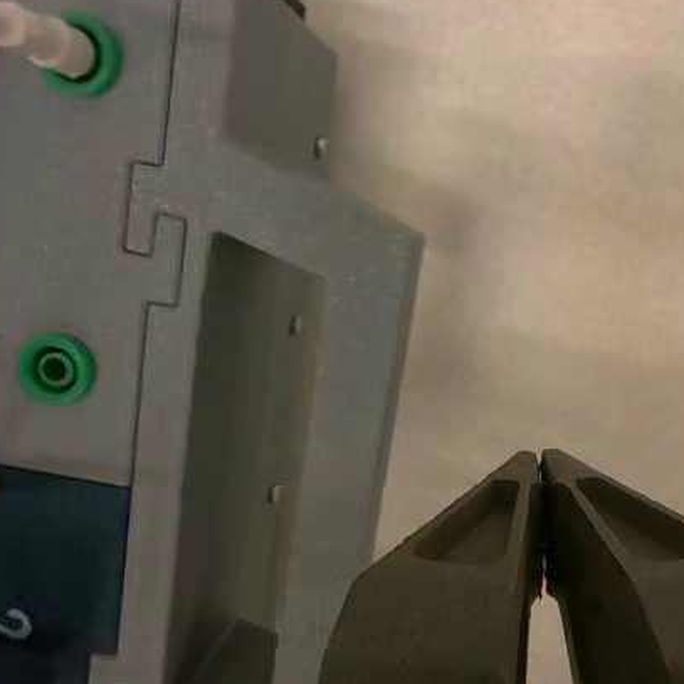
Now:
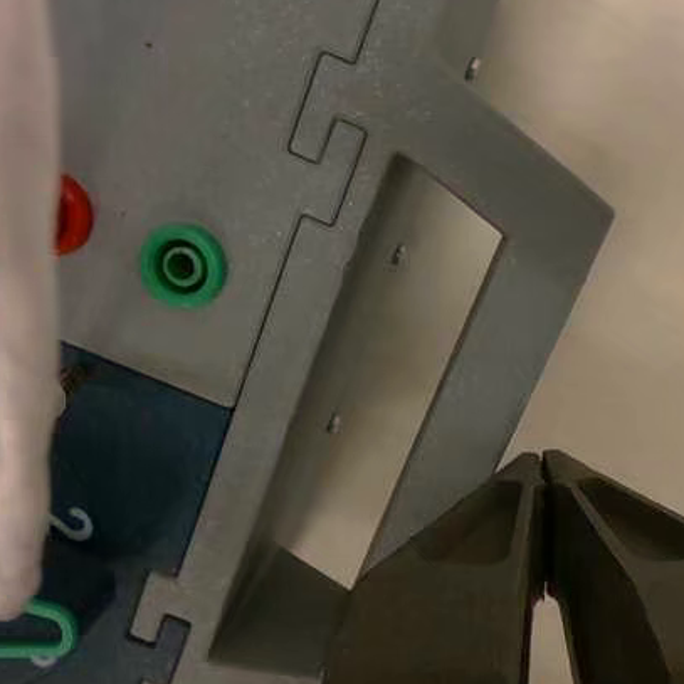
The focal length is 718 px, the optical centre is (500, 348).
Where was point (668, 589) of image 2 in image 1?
on the gripper
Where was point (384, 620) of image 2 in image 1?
on the gripper
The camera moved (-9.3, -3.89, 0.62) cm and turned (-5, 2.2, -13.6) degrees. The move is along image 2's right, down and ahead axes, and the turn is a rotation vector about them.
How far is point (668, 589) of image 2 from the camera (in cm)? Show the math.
In image 1: it moves with the camera, so can't triangulate
Depth by eye: about 8.1 cm
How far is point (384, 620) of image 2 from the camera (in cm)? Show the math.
In image 1: it moves with the camera, so can't triangulate
Depth by eye: about 7.5 cm
